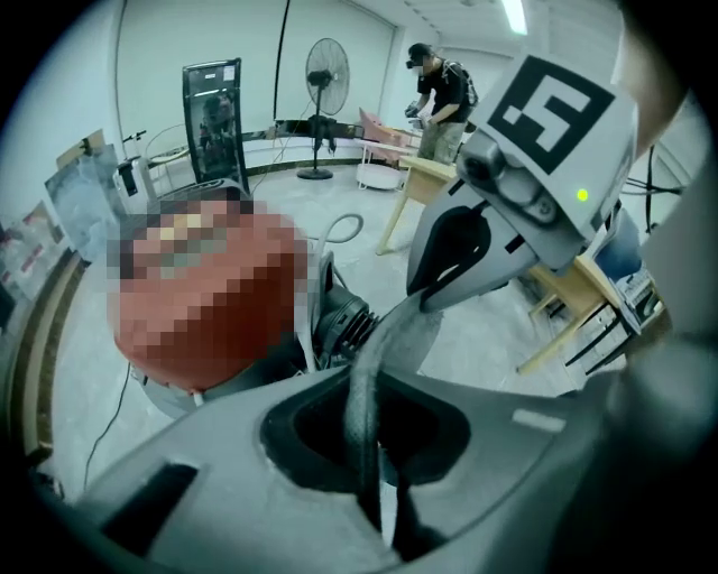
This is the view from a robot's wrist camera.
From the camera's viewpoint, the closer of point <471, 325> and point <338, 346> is point <338, 346>.
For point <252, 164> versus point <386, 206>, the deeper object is point <252, 164>.
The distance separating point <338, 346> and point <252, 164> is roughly 2.40 metres.
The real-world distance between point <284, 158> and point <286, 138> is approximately 0.26 metres.
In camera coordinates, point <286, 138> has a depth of 1.63 metres.
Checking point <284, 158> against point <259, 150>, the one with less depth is point <259, 150>.
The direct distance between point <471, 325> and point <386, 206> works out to 1.12 metres.
